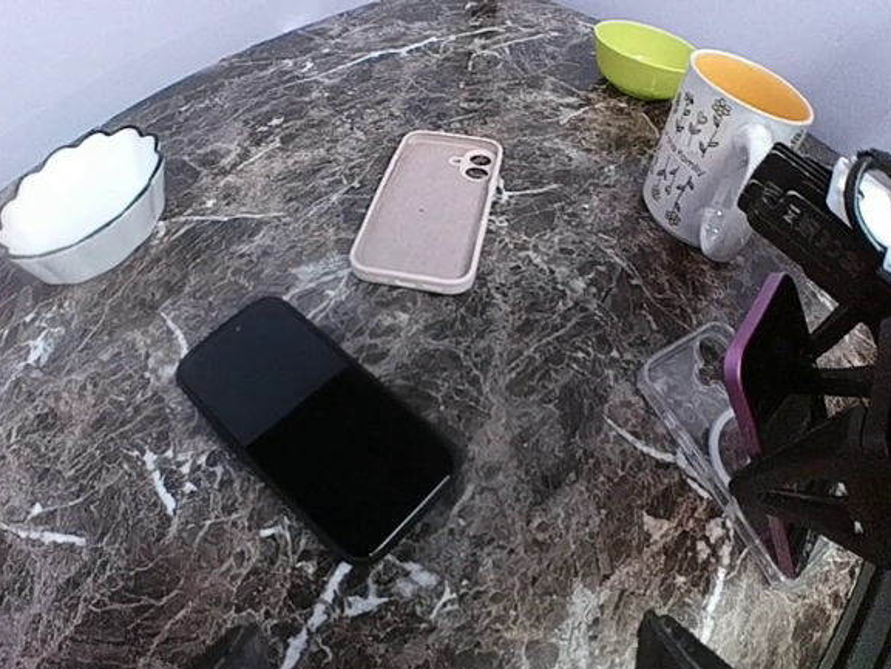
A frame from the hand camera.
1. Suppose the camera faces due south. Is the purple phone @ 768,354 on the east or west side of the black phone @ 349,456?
West.
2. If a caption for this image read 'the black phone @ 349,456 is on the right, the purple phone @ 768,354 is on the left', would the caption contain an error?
Yes.
